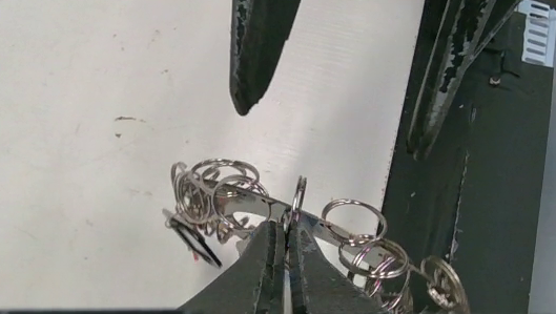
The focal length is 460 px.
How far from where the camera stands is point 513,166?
380 mm

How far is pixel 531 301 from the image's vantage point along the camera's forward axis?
13.59 inches

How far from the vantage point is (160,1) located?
43.7 cm

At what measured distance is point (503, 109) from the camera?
39.7cm

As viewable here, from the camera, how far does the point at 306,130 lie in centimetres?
39.5

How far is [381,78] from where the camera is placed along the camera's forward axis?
41.0 cm

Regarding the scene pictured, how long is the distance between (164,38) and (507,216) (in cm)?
33.7

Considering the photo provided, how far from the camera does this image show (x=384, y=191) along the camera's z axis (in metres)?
0.376

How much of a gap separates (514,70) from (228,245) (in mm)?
297

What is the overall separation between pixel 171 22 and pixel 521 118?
327 mm

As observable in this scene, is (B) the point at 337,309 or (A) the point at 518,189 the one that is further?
(A) the point at 518,189

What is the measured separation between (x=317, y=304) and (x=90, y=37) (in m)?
0.411

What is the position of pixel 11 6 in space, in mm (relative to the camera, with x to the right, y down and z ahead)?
(-249, -140, 437)

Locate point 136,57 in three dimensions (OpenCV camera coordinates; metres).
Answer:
(-0.127, -0.090, 0.419)

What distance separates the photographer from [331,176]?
0.381m

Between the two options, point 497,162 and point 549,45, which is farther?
point 549,45

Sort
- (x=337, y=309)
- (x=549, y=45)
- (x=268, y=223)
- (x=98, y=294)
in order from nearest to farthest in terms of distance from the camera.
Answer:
(x=337, y=309) → (x=268, y=223) → (x=98, y=294) → (x=549, y=45)

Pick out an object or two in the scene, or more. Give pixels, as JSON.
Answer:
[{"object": "black-and-red key", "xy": [193, 243]}]
